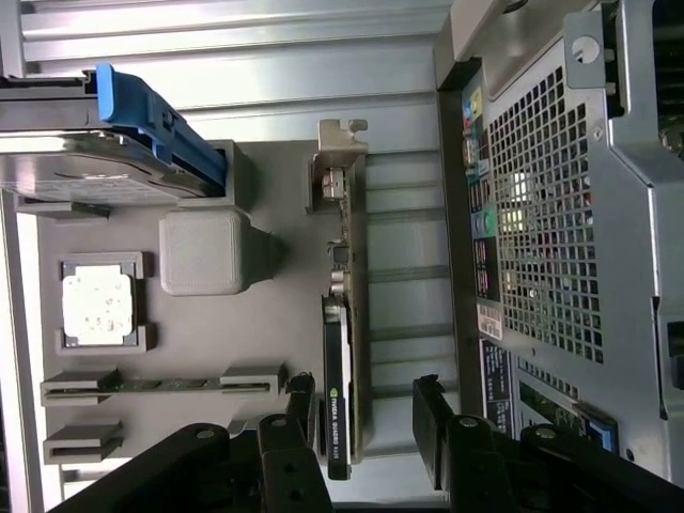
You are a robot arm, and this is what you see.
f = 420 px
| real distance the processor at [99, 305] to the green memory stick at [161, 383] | 63 mm |
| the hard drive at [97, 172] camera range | 166 mm |
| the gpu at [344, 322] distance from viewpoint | 205 mm |
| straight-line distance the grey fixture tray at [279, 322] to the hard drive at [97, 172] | 147 mm |
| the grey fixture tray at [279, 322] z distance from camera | 279 mm |
